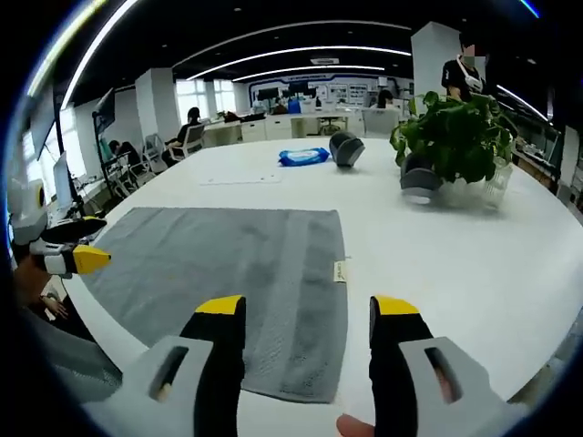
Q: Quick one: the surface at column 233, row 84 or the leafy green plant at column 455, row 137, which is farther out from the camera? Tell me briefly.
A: The surface at column 233, row 84, I'd say.
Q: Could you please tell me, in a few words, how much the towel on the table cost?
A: Can't tell from the photo
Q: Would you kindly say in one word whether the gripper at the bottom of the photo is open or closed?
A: Open
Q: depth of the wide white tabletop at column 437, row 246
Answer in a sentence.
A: The depth is 27.6 centimetres.
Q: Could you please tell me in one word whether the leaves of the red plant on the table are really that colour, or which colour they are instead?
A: Green
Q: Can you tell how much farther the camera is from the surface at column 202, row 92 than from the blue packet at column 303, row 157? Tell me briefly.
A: Around 410.4 centimetres deeper.
